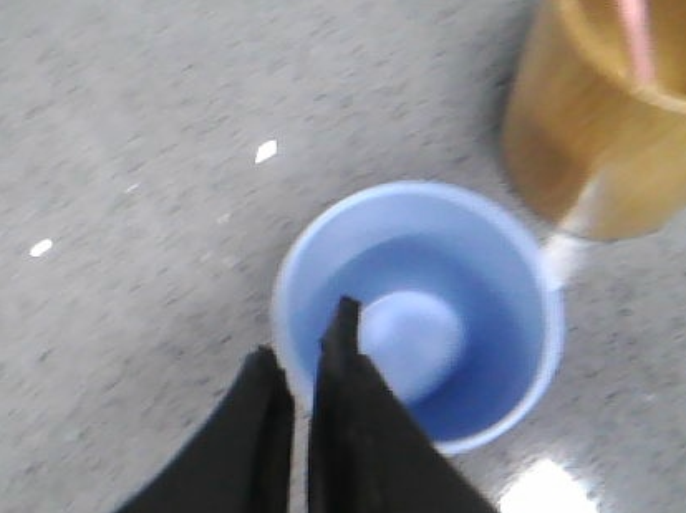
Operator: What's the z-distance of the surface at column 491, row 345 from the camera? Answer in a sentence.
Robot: From the viewpoint of this photo, the surface at column 491, row 345 is 28.4 cm away.
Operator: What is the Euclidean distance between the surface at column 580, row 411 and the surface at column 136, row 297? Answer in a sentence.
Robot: The distance of the surface at column 580, row 411 from the surface at column 136, row 297 is about 18.4 cm.
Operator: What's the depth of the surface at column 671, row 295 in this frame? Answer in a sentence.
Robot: The camera is separated from the surface at column 671, row 295 by 32.6 cm.
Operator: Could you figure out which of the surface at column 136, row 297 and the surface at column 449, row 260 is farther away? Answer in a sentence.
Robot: Seen from the camera, of the surface at column 136, row 297 and the surface at column 449, row 260 the further one is the surface at column 136, row 297.
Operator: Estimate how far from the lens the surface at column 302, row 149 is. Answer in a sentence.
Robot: The depth of the surface at column 302, row 149 is 35.0 cm.
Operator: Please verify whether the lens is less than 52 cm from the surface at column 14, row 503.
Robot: yep
